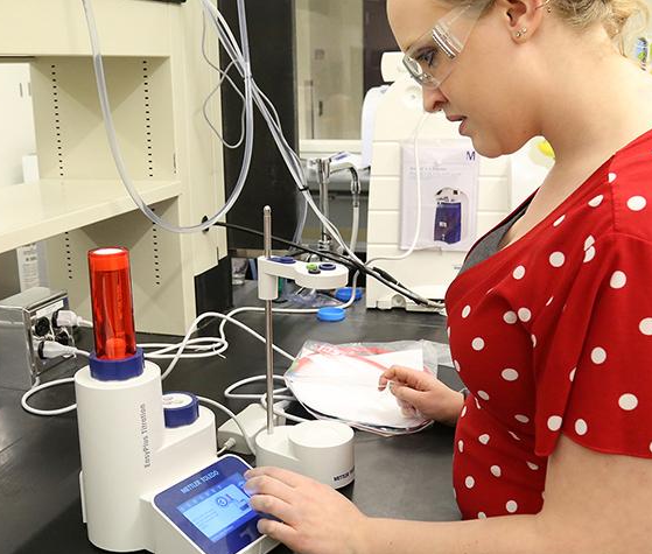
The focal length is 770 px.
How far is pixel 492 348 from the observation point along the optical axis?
0.82 meters

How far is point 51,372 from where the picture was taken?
4.66 feet

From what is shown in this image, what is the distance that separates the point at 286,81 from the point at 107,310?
35.9 inches

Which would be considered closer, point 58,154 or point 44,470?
point 44,470

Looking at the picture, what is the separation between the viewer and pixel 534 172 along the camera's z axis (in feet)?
5.83

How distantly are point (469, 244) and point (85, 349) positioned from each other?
90 cm

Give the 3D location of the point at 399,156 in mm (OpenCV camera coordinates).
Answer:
(172, -283, 1830)

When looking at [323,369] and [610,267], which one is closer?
[610,267]

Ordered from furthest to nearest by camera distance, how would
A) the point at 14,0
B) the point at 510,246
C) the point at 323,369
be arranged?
the point at 323,369 → the point at 14,0 → the point at 510,246

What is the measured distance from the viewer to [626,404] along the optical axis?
0.68 meters

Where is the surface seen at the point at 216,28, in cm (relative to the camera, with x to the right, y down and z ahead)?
(-23, -52, 161)

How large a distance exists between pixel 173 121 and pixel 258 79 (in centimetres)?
26

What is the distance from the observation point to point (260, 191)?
1.77m

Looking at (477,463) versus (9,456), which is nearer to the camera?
(477,463)

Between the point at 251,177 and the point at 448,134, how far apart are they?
1.54 ft

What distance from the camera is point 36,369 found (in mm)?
1377

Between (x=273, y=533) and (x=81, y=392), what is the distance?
0.27 meters

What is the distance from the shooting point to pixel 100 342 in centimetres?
89

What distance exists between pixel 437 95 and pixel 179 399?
50cm

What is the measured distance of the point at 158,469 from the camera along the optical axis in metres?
0.90

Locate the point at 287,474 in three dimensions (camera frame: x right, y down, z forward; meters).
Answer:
(-0.05, 0.23, 0.91)

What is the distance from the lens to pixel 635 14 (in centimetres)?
91

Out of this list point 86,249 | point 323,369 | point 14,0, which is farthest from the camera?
point 86,249
